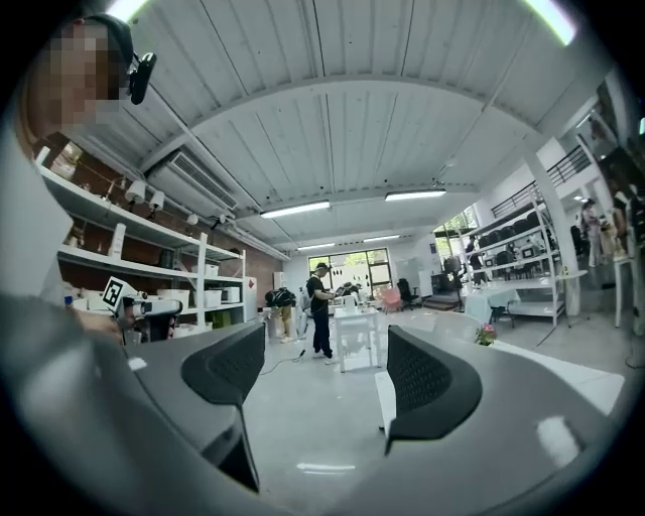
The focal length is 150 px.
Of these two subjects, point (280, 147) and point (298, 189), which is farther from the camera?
point (298, 189)

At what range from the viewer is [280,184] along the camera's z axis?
244.9cm

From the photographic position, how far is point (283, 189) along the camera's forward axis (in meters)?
2.602

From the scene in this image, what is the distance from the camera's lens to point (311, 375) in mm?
1765

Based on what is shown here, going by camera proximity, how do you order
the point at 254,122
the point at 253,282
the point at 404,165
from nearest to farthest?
the point at 254,122 → the point at 404,165 → the point at 253,282

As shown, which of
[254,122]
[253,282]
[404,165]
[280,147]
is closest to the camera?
[254,122]

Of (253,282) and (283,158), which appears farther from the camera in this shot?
(253,282)

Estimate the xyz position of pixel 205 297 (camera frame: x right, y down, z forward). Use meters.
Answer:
(-1.599, 0.615, 1.705)

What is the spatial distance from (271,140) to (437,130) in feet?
7.254

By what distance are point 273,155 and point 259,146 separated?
235mm

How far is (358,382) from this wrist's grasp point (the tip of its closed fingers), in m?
2.098

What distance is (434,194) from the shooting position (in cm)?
234.0

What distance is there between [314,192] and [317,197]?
0.328 feet

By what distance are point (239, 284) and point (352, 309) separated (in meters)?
2.090

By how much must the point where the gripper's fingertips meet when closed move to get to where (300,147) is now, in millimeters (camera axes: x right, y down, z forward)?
(-290, -1440, 1657)

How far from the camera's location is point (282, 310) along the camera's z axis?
3.677m

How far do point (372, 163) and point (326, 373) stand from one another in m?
3.195

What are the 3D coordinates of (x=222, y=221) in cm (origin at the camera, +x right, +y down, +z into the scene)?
(-171.8, -53.2, 227.7)

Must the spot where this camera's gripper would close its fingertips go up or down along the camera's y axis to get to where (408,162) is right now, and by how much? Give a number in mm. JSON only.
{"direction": "up", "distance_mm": 1529}

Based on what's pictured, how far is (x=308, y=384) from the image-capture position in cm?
154.2

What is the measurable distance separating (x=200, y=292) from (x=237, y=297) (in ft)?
2.857

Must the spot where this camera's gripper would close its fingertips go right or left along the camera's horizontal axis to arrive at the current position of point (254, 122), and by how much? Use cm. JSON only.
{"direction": "left", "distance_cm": 75.9}

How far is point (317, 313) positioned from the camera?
2.292 metres

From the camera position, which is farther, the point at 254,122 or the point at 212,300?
the point at 212,300

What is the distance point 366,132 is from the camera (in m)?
1.580

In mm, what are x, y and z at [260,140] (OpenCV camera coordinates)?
(-778, -1388, 1552)

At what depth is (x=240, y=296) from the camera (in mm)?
2590
